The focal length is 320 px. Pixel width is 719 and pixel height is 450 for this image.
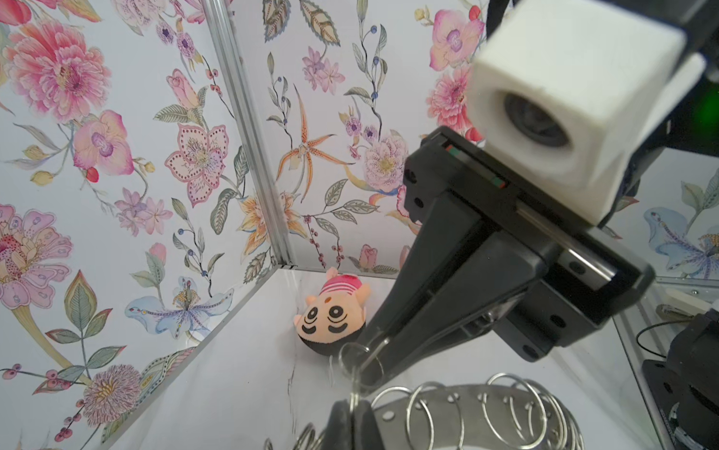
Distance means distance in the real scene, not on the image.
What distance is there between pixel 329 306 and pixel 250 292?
1.076 ft

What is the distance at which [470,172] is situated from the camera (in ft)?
0.46

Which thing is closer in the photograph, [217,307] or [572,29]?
[572,29]

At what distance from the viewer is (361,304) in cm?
57.0

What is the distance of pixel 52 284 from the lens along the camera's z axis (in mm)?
456

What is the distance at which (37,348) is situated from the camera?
439 millimetres

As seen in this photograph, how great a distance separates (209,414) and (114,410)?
178 millimetres

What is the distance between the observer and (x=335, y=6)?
0.62 metres

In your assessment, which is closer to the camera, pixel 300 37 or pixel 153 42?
pixel 153 42

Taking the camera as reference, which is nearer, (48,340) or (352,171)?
(48,340)

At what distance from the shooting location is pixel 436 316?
121mm

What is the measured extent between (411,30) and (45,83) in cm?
56.6

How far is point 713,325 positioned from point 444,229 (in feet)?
1.24

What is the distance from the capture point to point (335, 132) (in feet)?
2.36

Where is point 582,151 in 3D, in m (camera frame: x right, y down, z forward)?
(0.046, -0.014, 0.068)

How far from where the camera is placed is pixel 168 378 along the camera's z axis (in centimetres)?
59.4

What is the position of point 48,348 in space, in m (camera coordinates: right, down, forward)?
(-0.451, 0.167, 0.451)
